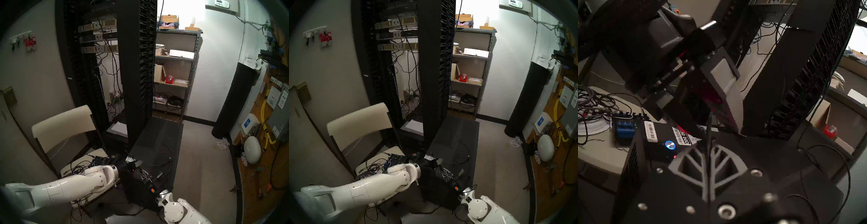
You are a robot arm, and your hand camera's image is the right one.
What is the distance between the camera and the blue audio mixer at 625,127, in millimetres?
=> 393 millimetres
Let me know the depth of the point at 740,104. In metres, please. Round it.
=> 0.12 metres
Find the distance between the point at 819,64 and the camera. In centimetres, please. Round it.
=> 50 centimetres
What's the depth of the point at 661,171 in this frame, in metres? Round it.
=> 0.07 metres
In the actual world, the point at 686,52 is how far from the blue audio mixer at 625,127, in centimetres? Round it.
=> 42 centimetres
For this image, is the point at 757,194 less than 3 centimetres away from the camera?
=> nope
